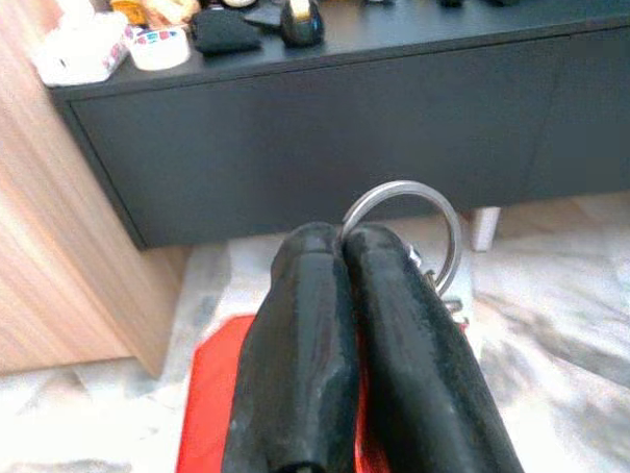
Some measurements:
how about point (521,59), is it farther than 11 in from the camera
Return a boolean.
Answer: True
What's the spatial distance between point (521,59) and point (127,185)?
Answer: It's about 26.8 in.
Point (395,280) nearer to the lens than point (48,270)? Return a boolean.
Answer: True
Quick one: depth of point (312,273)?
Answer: Point (312,273) sits about 2.6 in away.
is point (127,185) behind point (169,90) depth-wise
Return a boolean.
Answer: True
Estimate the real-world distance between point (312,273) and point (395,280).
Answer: Around 0.5 in, point to point.
